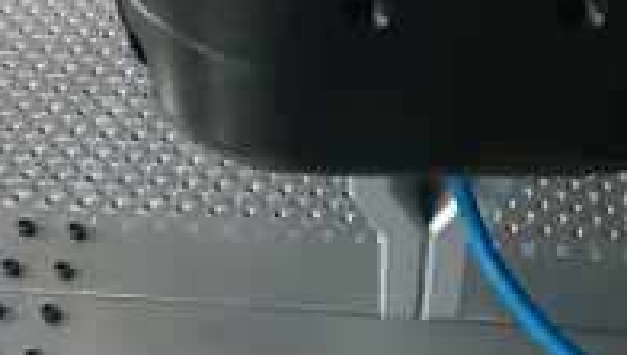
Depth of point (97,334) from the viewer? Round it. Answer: Roughly 53cm
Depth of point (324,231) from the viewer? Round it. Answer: Roughly 58cm
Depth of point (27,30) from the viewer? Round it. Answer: Roughly 71cm
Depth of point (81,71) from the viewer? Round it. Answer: Roughly 68cm
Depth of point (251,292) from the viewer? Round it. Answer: Roughly 55cm
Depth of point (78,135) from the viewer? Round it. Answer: Roughly 64cm
